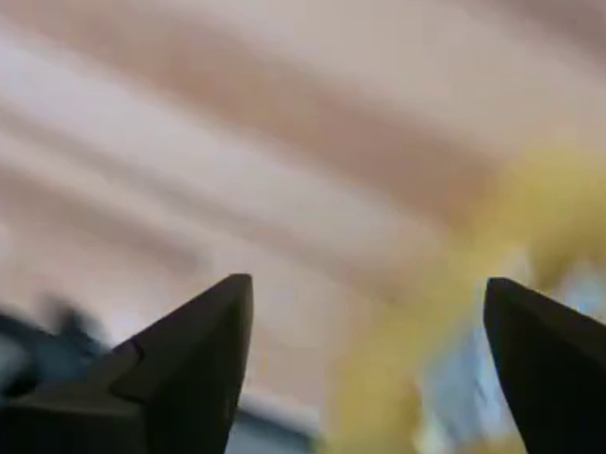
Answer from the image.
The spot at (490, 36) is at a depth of 19.7 centimeters.
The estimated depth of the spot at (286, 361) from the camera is 27.6 centimeters.
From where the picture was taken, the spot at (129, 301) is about 26.5 centimeters away.
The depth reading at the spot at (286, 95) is 21.3 centimeters.
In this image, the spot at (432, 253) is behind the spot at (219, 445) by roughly 15.4 centimeters.
